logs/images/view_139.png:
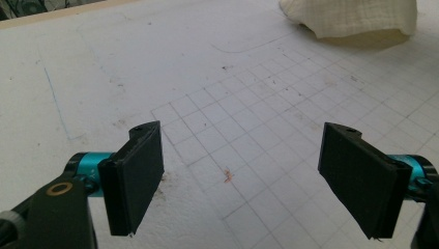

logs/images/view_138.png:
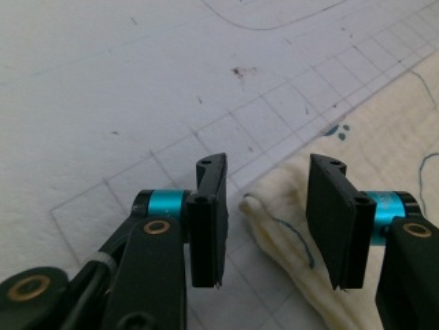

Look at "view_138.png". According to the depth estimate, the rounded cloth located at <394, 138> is 0.14 metres from the camera.
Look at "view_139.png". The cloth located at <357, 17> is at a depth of 0.29 metres.
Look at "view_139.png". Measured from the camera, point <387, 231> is 0.07 metres away.
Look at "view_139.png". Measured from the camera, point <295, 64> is 0.27 metres away.
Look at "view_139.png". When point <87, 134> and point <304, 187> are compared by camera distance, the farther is point <87, 134>.
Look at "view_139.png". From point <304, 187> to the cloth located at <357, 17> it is 0.26 metres.
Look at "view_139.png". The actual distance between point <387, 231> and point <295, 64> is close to 0.23 metres.
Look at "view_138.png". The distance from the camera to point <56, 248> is 0.10 metres.
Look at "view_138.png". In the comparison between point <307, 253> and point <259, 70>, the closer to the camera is point <307, 253>.
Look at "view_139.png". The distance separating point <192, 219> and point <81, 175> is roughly 0.09 metres.
